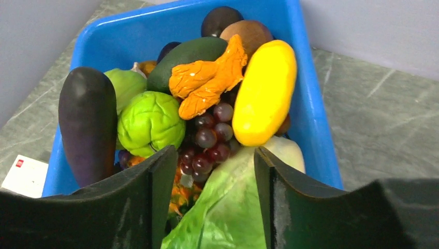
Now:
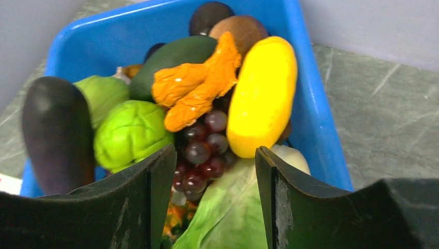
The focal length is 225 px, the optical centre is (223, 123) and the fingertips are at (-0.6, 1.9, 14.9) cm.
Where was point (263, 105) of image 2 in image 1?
[265, 100]
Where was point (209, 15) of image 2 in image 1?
[221, 18]
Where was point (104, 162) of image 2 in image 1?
[126, 142]
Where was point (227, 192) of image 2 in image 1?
[230, 174]
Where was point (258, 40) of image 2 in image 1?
[263, 42]
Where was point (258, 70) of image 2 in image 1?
[262, 69]
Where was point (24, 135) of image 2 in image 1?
[60, 116]
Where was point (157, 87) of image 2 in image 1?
[173, 80]
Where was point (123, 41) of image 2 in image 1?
[140, 39]
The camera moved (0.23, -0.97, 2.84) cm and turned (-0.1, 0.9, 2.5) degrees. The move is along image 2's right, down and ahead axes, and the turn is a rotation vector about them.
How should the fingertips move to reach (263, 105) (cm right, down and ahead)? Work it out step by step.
In image 1: (265, 100)
Lens distortion: small
Without the rotation = (265, 100) rotated by (0.1, -0.9, -2.5) degrees = (260, 98)
Shift in y = 98 - 105 = -7 px, too small to triangulate
Depth by eye ≈ 18.8 cm
Right of the camera = (x - centre x) * depth / focal length = (263 - 223) * 18.8 / 225 = 3.3 cm
Down from the camera = (y - centre y) * depth / focal length = (105 - 123) * 18.8 / 225 = -1.5 cm
Offset = (right, down, depth) - fingertips = (3.3, -1.5, 18.8) - (-0.6, 1.9, 14.9) = (3.9, -3.4, 3.9) cm
If I closed now, would that point be between the fingertips? no
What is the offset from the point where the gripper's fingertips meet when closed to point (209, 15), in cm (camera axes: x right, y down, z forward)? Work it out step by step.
In image 1: (221, 18)
Lens distortion: small
Without the rotation = (221, 18) rotated by (0.1, -0.9, -2.5) degrees = (213, 18)
Shift in x = 213 - 209 = 4 px, too small to triangulate
Depth by eye ≈ 25.6 cm
Right of the camera = (x - centre x) * depth / focal length = (209 - 223) * 25.6 / 225 = -1.6 cm
Down from the camera = (y - centre y) * depth / focal length = (15 - 123) * 25.6 / 225 = -12.3 cm
Offset = (right, down, depth) - fingertips = (-1.6, -12.3, 25.6) - (-0.6, 1.9, 14.9) = (-1.0, -14.2, 10.7) cm
If I closed now, would that point be between the fingertips? no
